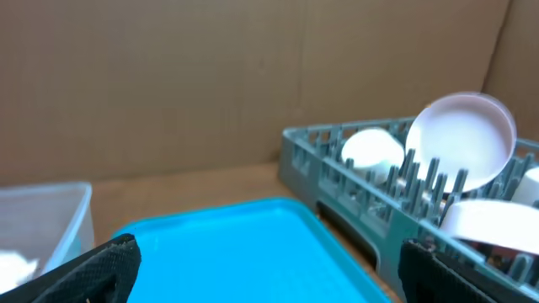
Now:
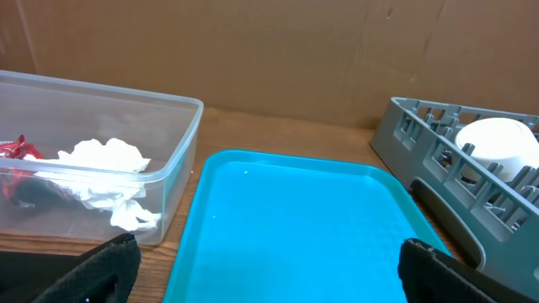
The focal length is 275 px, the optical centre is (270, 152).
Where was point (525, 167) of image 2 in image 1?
[391, 166]
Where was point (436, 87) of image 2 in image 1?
[319, 113]
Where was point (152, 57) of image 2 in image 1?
[29, 143]
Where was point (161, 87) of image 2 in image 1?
[47, 172]
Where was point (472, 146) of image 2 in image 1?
[352, 160]
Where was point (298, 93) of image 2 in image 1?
[200, 145]
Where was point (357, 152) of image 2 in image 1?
[266, 187]
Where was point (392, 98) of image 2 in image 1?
[285, 132]
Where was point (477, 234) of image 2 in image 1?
[369, 236]
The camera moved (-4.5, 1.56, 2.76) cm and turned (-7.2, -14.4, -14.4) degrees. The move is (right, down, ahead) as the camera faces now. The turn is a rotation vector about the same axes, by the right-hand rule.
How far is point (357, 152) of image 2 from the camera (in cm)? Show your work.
In image 1: (266, 187)
Lens distortion: small
Corrected for the turn = (266, 187) rotated by (7.2, 14.4, 14.4) degrees = (331, 160)
Parallax in x = 331 − 357 = -26 px
Pixels from centre = 331 − 270 = 61 px
Depth = (focal length × move right − pixels from centre × move ahead) / parallax = (275 × (-4.5) − 61 × 2.76) / (-26) = (-1237.5 − 168.36) / (-26) = -1405.86 / (-26) = 54.1 cm
